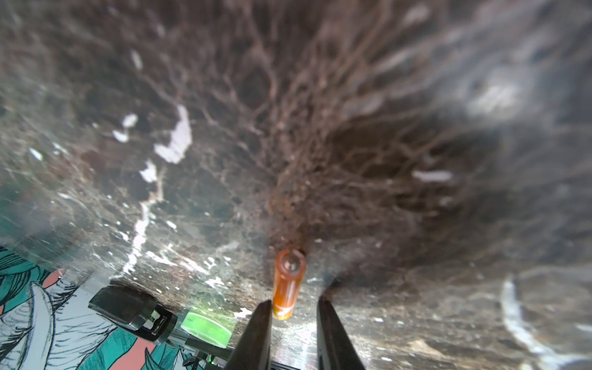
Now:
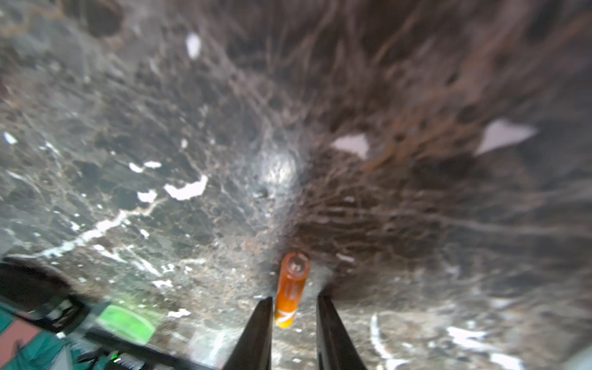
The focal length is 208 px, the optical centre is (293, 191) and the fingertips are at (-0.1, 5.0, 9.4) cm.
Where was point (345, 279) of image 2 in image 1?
[438, 222]
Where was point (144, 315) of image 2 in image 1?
[216, 319]
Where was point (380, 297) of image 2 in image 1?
[520, 242]
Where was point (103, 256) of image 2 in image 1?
[158, 263]
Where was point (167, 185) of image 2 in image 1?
[156, 145]
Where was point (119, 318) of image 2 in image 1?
[198, 324]
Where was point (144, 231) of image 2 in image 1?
[170, 222]
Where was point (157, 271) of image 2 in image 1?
[203, 269]
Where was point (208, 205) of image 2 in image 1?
[206, 156]
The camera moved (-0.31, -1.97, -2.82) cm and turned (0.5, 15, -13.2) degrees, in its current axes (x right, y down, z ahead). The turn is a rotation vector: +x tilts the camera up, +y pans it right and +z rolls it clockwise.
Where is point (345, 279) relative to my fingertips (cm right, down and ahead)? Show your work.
Match in image 1: (438, 222)
Lens distortion: small, but non-square pixels can throw off triangulation
Depth by eye ≈ 8.1 cm
Right of the camera ≈ 2.0 cm
Down from the camera ≈ 3.2 cm
Offset = (right, down, depth) − fingertips = (2.0, 3.2, 8.1) − (-0.1, 5.0, 9.4) = (2.1, -1.8, -1.3) cm
Between the fingers? no
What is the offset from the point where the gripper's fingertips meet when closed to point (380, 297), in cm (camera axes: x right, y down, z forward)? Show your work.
Match in image 1: (520, 242)
Lens distortion: small
With the camera's turn undone = (520, 242) rotated by (-0.5, -15, 13.2) degrees = (413, 269)
Disparity in x = 413 − 380 = 33 px
Pixels from centre = 413 − 293 = 120 px
Depth = (focal length × move right − pixels from centre × move ahead) / disparity = (208 × (-0.31) − 120 × (-2.82)) / 33 = (-64.48 − (-338.4)) / 33 = 273.92 / 33 = 8.3 cm
Right of the camera ≈ 3.5 cm
Down from the camera ≈ 4.0 cm
Offset = (right, down, depth) − fingertips = (3.5, 4.0, 8.3) − (-0.1, 5.0, 9.4) = (3.6, -1.0, -1.1) cm
Between the fingers? maybe
